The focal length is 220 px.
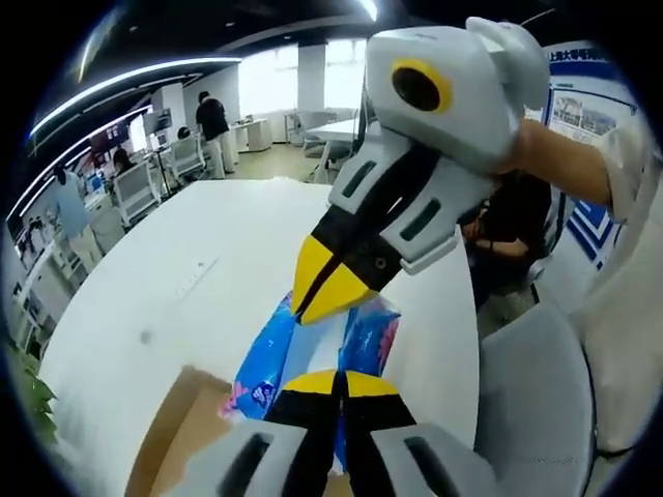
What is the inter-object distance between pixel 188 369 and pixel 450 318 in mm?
435

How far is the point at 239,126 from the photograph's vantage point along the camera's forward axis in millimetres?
3038

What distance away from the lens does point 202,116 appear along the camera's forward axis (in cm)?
200.8

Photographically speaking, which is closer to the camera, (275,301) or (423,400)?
(423,400)

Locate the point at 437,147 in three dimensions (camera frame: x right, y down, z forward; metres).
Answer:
(0.049, -0.062, 0.090)

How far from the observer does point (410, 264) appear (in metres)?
0.102

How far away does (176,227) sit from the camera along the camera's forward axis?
0.562 meters

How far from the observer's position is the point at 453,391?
259 mm

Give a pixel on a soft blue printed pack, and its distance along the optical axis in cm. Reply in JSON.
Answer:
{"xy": [264, 357], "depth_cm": 11.9}

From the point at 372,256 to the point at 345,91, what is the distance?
4.449 m

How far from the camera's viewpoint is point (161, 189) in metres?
2.383

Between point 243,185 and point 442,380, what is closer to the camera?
point 442,380

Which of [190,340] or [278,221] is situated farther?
[278,221]

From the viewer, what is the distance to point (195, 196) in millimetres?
726

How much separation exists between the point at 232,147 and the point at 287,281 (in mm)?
3558

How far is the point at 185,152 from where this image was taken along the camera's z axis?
6.614 ft

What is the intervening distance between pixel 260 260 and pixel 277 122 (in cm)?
454.0

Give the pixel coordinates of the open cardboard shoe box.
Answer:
[166,445]

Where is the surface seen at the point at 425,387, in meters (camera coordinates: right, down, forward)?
(0.122, 0.172, 0.269)
